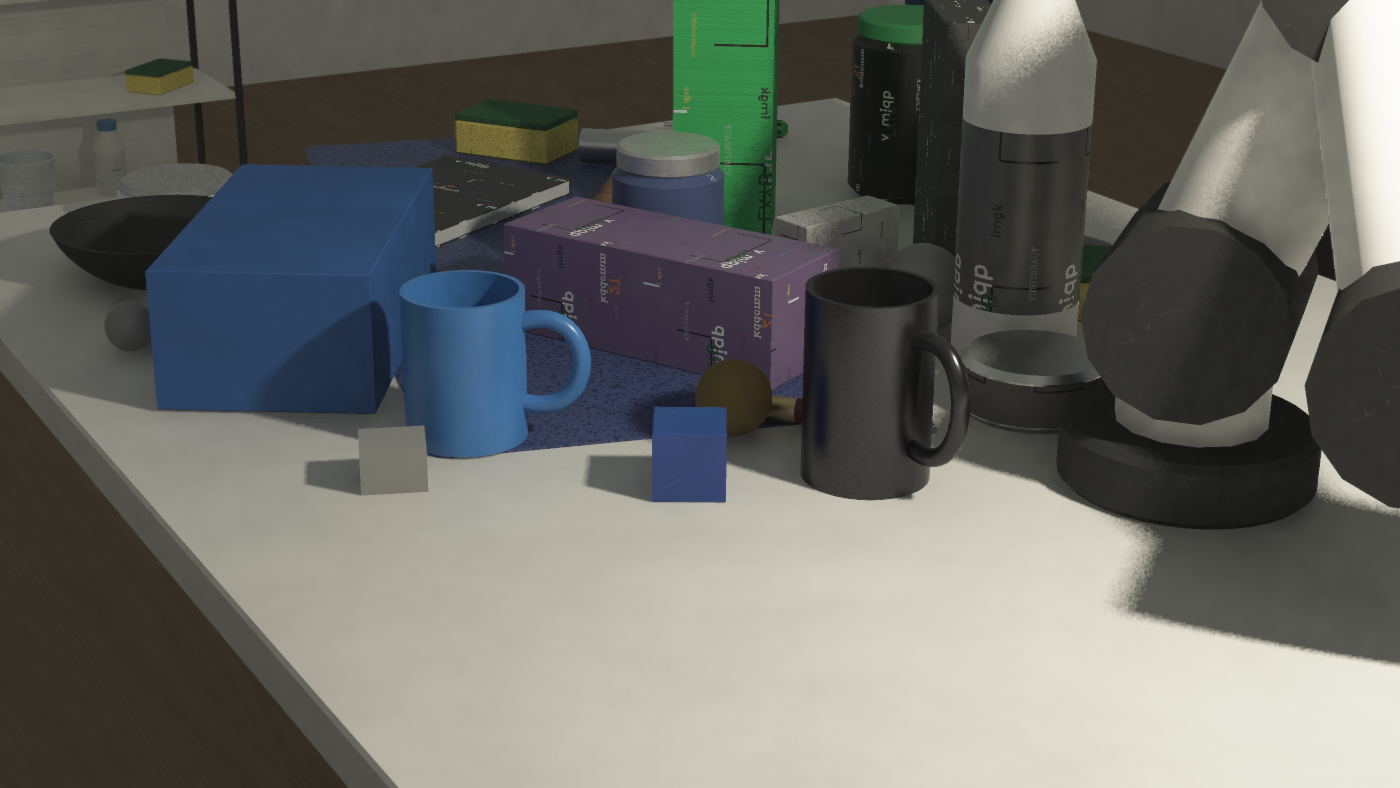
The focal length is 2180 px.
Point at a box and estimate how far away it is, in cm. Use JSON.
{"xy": [290, 290], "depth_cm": 121.5}
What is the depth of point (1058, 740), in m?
0.91
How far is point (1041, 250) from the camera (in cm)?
127.8
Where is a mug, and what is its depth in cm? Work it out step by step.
Position in the image: (875, 384)
Edge pixels: (883, 499), (890, 268)
Span in pixels = √((890 − 883)² + (499 − 268)²) = 231 px
True span ≈ 12.4 cm
Distance from the camera = focal length × true span ÷ span in pixels = 2180 × 12.4 ÷ 231 = 117.0 cm
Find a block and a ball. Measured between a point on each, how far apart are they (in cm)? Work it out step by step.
Block: pixel (393, 460), depth ≈ 113.4 cm
Ball: pixel (736, 394), depth ≈ 118.9 cm
Gap in the image plane ≈ 18.3 cm
Depth gap = 118.9 − 113.4 = 5.5 cm
Straight-line distance = √(gap in the image plane² + depth gap²) = √(18.3² + 5.5²) = 19.1 cm
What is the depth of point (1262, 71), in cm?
104.8
